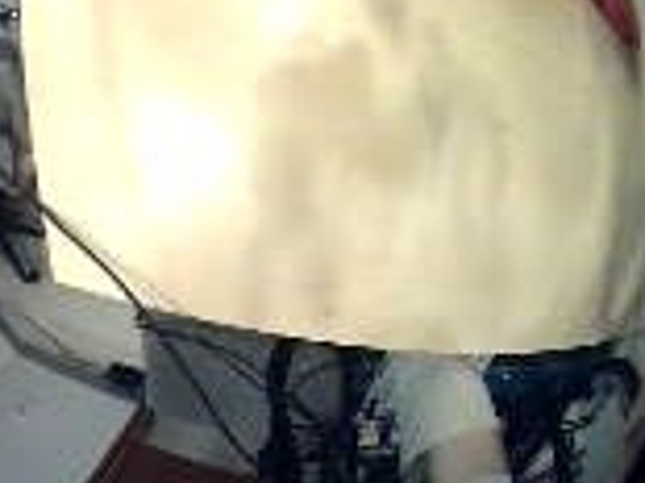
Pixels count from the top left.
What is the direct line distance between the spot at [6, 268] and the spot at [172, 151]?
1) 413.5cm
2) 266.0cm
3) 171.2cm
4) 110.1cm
3
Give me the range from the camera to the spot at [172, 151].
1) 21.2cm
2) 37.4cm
1
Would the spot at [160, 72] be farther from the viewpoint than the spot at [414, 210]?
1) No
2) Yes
1
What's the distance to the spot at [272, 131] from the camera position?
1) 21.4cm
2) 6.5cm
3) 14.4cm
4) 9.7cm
1
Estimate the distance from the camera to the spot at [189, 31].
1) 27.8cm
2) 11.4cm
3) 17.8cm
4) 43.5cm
3
